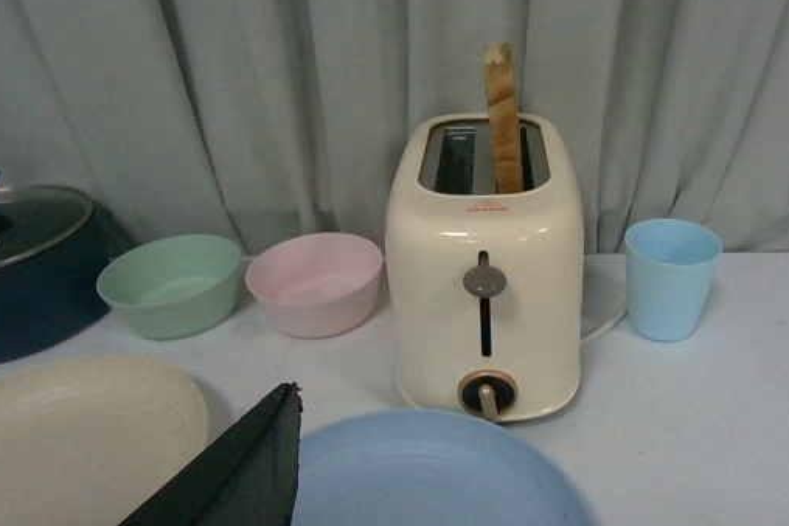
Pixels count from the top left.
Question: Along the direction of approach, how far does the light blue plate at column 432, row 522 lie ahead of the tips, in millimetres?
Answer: Something like 157 millimetres.

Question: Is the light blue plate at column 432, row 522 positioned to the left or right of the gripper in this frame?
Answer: Confirmed: left.

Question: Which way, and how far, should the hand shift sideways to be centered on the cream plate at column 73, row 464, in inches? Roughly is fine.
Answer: About 11 inches to the left, I think.

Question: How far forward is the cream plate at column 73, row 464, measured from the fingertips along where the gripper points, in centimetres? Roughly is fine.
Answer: 21 centimetres ahead.

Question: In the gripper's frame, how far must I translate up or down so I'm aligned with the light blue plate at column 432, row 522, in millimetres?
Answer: It's 252 millimetres down.

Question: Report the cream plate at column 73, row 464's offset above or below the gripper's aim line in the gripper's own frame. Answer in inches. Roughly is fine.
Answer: You'd move 10 inches down.

